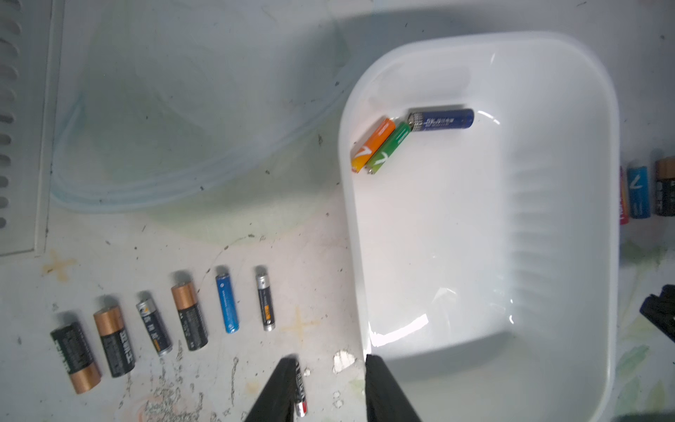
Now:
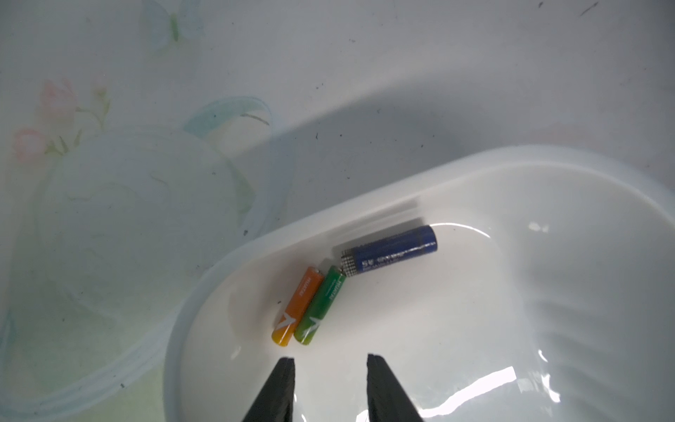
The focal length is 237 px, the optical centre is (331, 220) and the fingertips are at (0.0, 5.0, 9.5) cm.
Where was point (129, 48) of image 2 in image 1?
out of view
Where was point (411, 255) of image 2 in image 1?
[456, 125]
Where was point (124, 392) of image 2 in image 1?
[203, 193]
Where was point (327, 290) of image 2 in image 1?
[398, 136]
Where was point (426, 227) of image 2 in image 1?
[468, 109]
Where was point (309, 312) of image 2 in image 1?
[381, 149]
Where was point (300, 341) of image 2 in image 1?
[368, 170]
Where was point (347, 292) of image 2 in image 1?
[407, 145]
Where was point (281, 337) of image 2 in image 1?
[357, 164]
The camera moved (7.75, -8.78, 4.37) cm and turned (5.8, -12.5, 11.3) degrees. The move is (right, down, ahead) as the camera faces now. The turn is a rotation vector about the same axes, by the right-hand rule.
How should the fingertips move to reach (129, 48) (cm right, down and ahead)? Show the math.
Same point in image 1: out of view, so can't triangulate
Estimated depth ≈ 14.9 cm
Right of the camera ≈ -12.7 cm
Down from the camera ≈ -10.2 cm
Offset = (right, down, depth) - fingertips = (-12.7, -10.2, 14.9) - (0.0, 5.0, 9.5) = (-12.7, -15.2, 5.4) cm
Is that point where the fingertips would close? no
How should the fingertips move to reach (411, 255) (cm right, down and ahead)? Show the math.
Same point in image 1: (456, 125)
Lens distortion: small
Without the rotation = (456, 125) rotated by (-5.8, 12.5, -11.3) degrees = (502, 111)
Parallax in y = 111 - 255 = -144 px
Pixels from centre = 111 - 220 = -109 px
Depth = (focal length · move down - pixels from centre · move ahead) / parallax = (237 · (-8.78) - (-109) · 4.37) / (-144) = (-2080.86 - (-476.33)) / (-144) = -1604.53 / (-144) = 11.1 cm
Right of the camera = (x - centre x) · depth / focal length = (411 - 331) · 11.1 / 237 = 3.7 cm
Down from the camera = (y - centre y) · depth / focal length = (255 - 220) · 11.1 / 237 = 1.6 cm
Offset = (right, down, depth) - fingertips = (3.7, 1.6, 11.1) - (0.0, 5.0, 9.5) = (3.7, -3.4, 1.6) cm
Is that point where the fingertips would close? no
